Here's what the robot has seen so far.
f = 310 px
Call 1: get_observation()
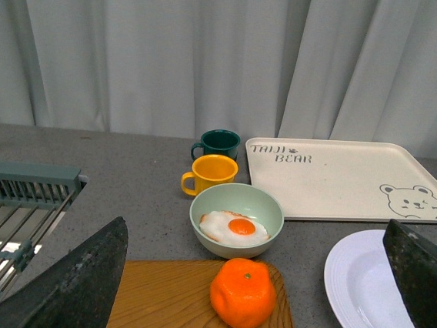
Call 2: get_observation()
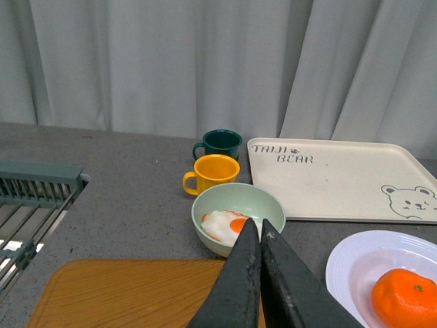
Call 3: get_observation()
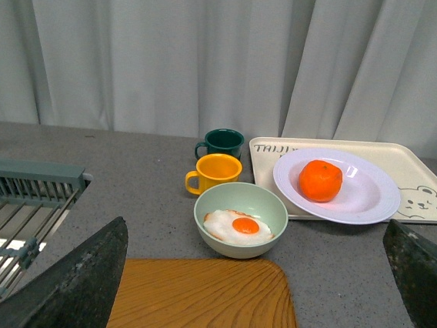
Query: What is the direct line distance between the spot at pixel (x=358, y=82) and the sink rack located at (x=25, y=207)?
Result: around 72.5 centimetres
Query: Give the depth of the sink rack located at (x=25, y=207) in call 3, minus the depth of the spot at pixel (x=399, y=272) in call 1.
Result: 53.6 centimetres
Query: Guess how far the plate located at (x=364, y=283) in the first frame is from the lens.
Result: around 39.7 centimetres
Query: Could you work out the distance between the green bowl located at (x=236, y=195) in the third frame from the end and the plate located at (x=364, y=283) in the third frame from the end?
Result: around 21.8 centimetres
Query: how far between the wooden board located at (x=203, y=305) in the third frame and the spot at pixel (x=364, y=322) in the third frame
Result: around 19.5 centimetres
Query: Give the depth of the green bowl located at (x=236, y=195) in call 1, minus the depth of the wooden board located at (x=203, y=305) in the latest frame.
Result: 13.6 centimetres
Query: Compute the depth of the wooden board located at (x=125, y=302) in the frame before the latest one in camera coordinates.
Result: around 35.6 centimetres
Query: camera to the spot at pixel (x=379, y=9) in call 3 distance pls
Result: around 57.5 centimetres
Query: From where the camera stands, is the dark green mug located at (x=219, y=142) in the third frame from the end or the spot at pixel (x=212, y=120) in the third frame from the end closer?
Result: the dark green mug located at (x=219, y=142) in the third frame from the end
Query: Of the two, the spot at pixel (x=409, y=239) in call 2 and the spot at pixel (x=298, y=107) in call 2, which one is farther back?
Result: the spot at pixel (x=298, y=107) in call 2
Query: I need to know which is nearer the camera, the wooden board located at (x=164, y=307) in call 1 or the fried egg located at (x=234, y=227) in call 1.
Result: the wooden board
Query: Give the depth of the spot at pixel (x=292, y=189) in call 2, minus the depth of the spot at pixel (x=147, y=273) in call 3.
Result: 19.0 centimetres
